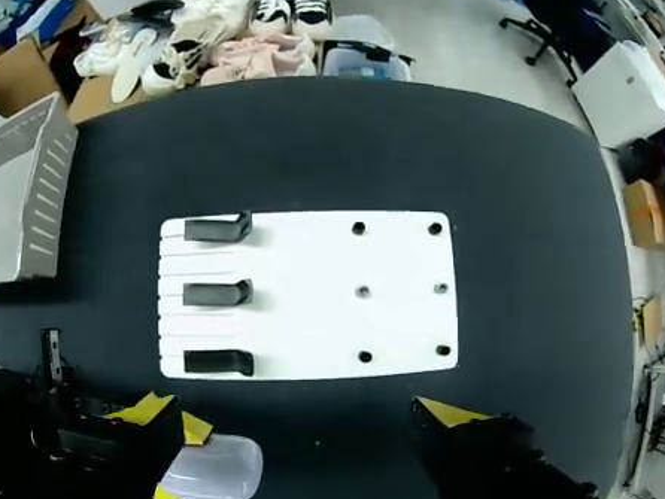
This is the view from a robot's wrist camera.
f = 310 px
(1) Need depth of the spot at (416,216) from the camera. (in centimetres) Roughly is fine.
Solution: I'd say 32 cm.
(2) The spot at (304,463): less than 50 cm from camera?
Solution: yes
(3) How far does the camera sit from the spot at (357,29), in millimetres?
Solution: Somewhere near 1323 mm.
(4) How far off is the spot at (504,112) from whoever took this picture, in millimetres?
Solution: Somewhere near 379 mm.
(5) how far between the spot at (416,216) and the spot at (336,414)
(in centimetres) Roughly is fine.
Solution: Looks like 21 cm.
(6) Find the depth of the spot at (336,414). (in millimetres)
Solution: About 274 mm from the camera.
